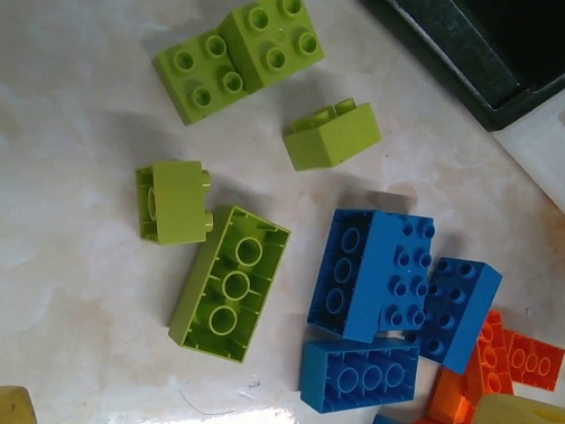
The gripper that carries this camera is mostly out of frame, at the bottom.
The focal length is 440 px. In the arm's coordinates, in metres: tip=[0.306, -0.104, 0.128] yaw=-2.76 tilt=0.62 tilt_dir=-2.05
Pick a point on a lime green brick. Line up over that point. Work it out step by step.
Lime green brick: pixel (269, 34)
Where the gripper would land: (130, 312)
Gap right in the picture ~ 0.048 m
Gap up in the picture ~ 0.115 m
Picture right, in the arm's axes = (cos(yaw), sin(yaw)) = (cos(-2.76), sin(-2.76)) = (-0.928, -0.372)
Picture up, in the arm's axes = (-sin(yaw), cos(yaw)) = (0.372, -0.928)
Move = gap right * picture right + gap up * picture up = 0.048 * (-0.928, -0.372) + 0.115 * (0.372, -0.928) = (-0.002, -0.125) m
Target = tip + move = (0.306, -0.104) + (-0.002, -0.125) = (0.304, -0.229) m
Distance to move = sqrt((-0.002)**2 + (-0.125)**2) = 0.125 m
Lined up already (within 0.02 m)? 0.125 >= 0.02, so no
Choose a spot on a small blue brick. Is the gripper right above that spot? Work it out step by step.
Small blue brick: pixel (345, 374)
Where the gripper would land: (130, 312)
Gap right in the picture ~ 0.107 m
Gap up in the picture ~ -0.039 m
Picture right, in the arm's axes = (cos(yaw), sin(yaw)) = (cos(-2.76), sin(-2.76)) = (-0.928, -0.372)
Picture up, in the arm's axes = (-sin(yaw), cos(yaw)) = (0.372, -0.928)
Move = gap right * picture right + gap up * picture up = 0.107 * (-0.928, -0.372) + (-0.039) * (0.372, -0.928) = (-0.114, -0.004) m
Target = tip + move = (0.306, -0.104) + (-0.114, -0.004) = (0.192, -0.108) m
Distance to move = sqrt((-0.114)**2 + (-0.004)**2) = 0.114 m
Lined up (within 0.02 m)? 0.114 >= 0.02, so no
